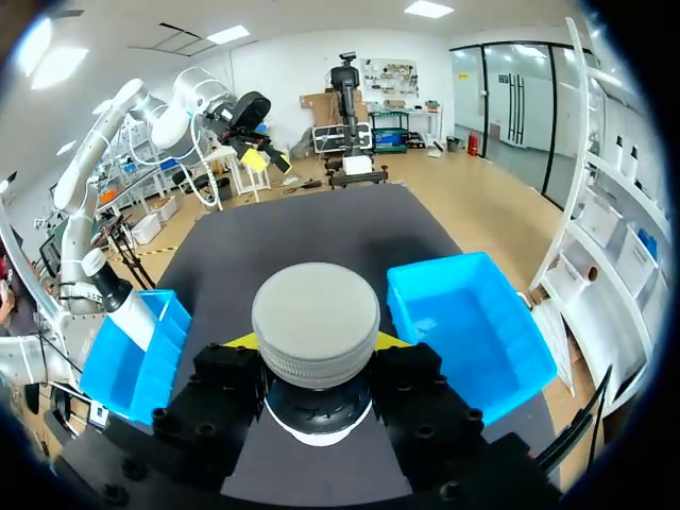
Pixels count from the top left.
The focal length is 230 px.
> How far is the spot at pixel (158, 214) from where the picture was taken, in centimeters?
around 241 cm
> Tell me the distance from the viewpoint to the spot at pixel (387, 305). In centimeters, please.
around 33 cm
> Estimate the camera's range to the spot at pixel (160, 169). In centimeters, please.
around 317 cm
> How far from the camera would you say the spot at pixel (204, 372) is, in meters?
around 0.07 m
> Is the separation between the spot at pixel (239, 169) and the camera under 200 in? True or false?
true
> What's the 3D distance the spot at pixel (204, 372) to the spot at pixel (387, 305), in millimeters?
around 301 mm
